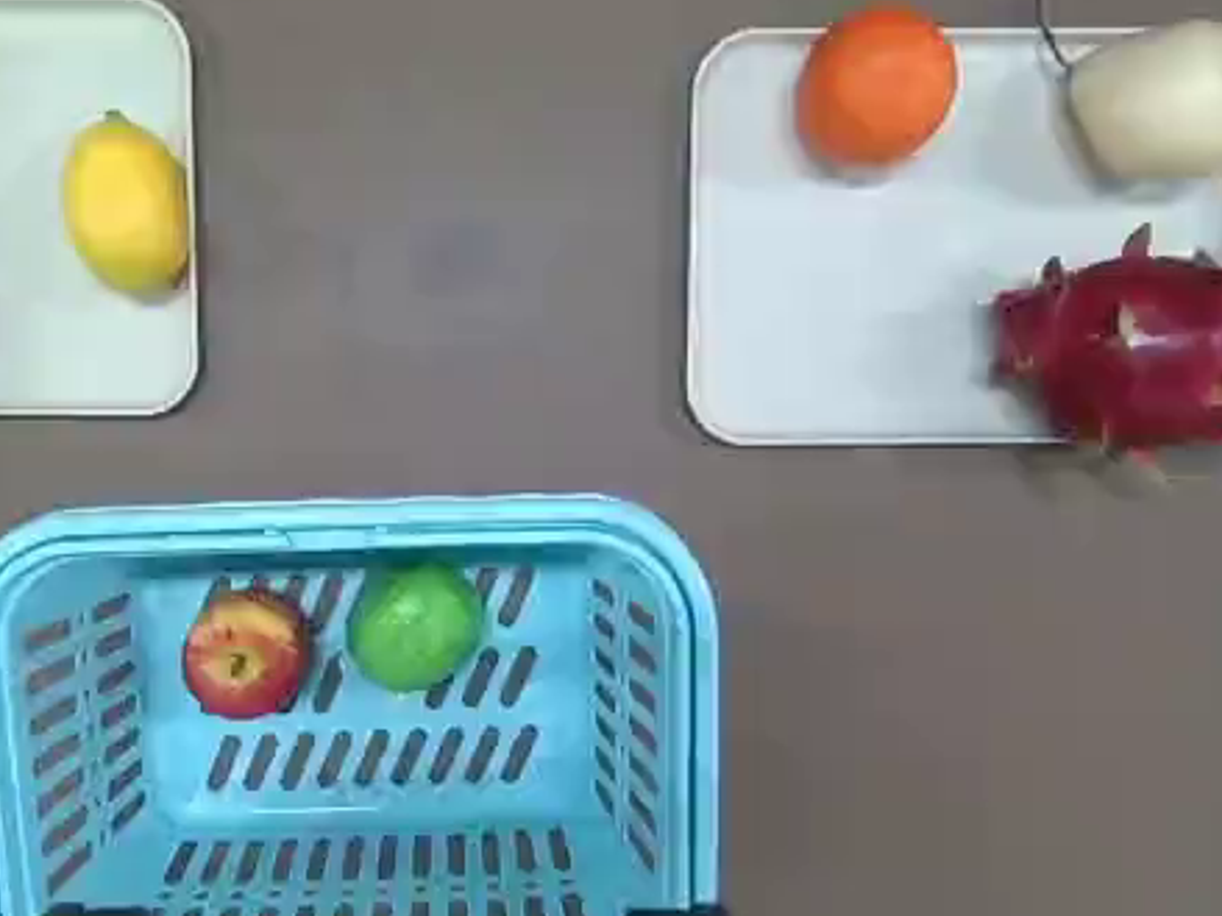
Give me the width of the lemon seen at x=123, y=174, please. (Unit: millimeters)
The width of the lemon seen at x=123, y=174 is 58 millimeters.
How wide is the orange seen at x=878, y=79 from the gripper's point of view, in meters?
Width-wise, the orange seen at x=878, y=79 comes in at 0.07 meters.
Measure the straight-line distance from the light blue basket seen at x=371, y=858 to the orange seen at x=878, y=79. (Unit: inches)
The 3D distance between the light blue basket seen at x=371, y=858 and the orange seen at x=878, y=79 comes to 19 inches.
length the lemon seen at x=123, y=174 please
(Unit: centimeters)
In real life, the lemon seen at x=123, y=174 is about 8 centimeters long.
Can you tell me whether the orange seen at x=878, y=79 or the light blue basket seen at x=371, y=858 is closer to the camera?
Of the light blue basket seen at x=371, y=858 and the orange seen at x=878, y=79, the one nearer the lens is the orange.
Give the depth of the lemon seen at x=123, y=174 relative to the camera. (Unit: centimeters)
The distance between the lens and the lemon seen at x=123, y=174 is 53 centimeters.
